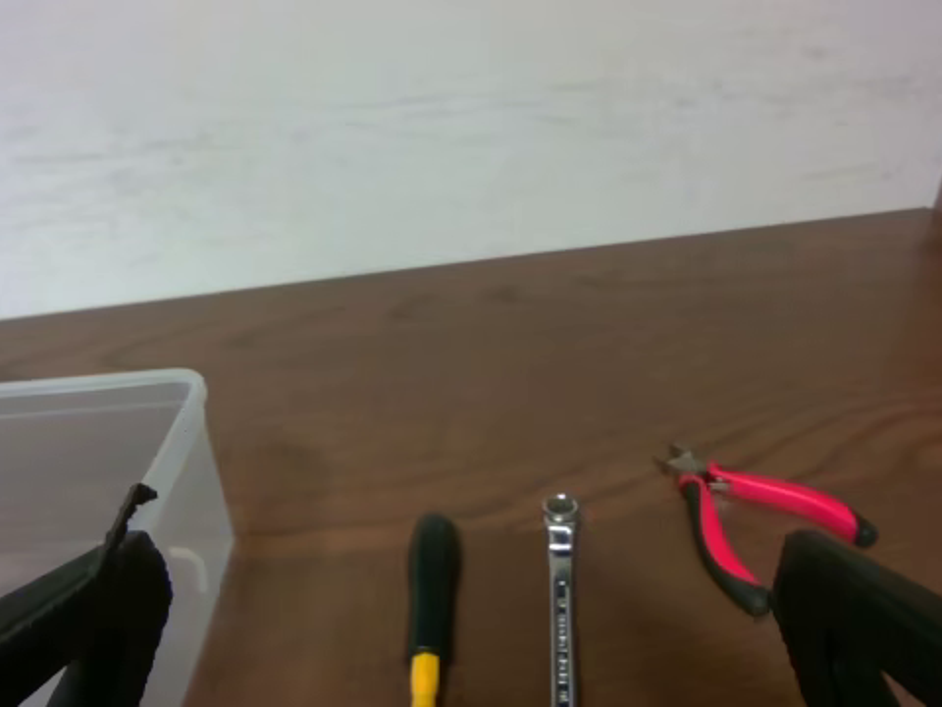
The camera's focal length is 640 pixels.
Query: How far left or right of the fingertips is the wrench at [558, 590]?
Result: Right 4.2 centimeters
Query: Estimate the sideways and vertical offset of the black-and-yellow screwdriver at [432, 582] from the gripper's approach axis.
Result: Left 1.6 centimeters, down 14.7 centimeters
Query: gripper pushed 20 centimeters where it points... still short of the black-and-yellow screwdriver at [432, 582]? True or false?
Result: False
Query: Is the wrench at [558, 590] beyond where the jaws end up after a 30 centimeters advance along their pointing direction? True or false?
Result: False
